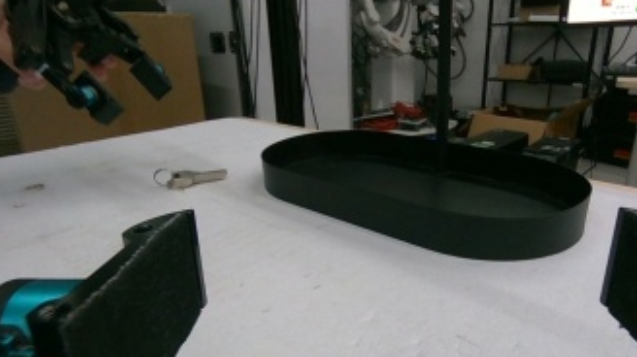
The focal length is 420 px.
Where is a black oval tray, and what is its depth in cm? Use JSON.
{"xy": [476, 204], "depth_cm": 34.7}
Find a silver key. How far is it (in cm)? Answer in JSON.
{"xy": [183, 179], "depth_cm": 40.6}
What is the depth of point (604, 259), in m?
0.262
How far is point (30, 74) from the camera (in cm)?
37.2
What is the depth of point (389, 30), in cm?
293.4
